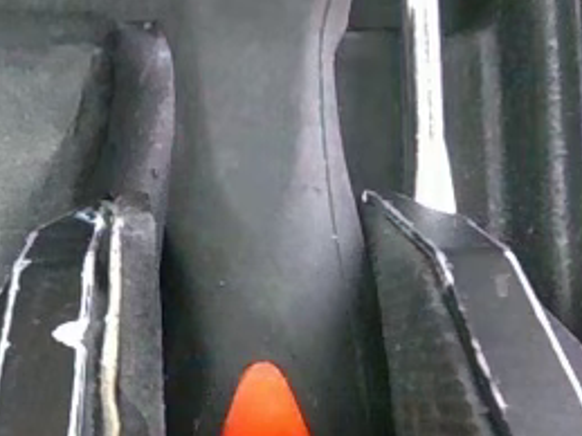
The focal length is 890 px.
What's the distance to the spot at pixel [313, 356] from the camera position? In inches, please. 3.3 inches
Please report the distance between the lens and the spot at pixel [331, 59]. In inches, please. 3.6 inches
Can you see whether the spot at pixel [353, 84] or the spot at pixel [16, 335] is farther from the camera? the spot at pixel [353, 84]
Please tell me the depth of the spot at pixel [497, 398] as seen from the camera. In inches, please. 2.6 inches
